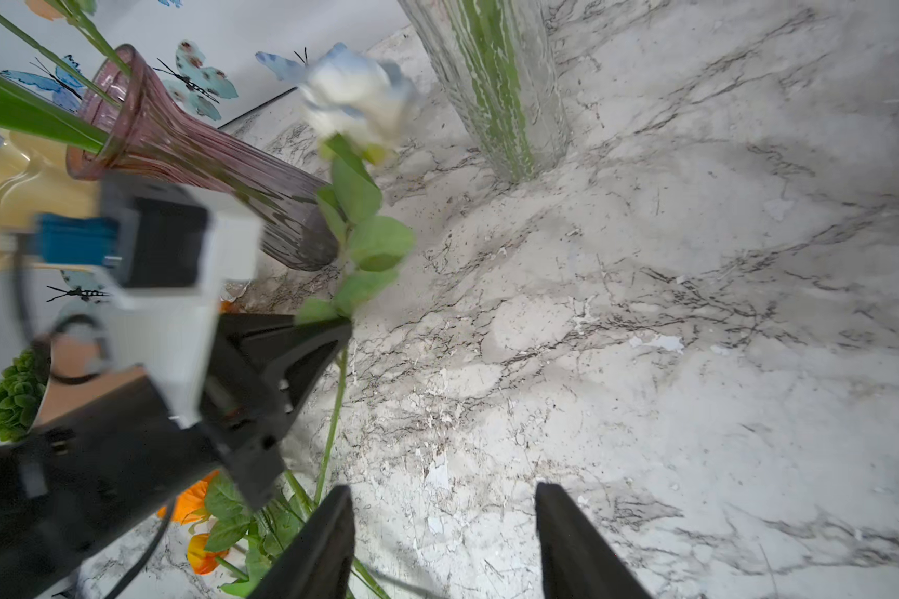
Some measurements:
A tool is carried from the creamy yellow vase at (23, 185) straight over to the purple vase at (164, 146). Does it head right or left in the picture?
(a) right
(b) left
(a)
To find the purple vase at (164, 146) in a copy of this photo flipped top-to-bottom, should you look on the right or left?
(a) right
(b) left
(b)
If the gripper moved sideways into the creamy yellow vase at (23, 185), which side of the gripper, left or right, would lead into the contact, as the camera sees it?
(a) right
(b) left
(b)
